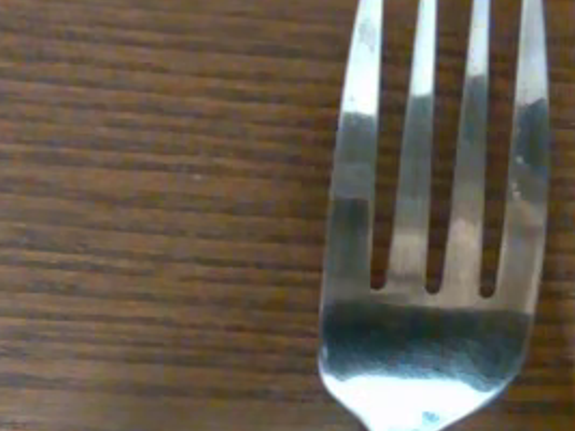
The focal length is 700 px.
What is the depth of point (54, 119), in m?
0.088
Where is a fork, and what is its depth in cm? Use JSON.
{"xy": [423, 352], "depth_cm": 8.3}
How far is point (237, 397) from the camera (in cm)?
9.6
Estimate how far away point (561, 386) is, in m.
0.099
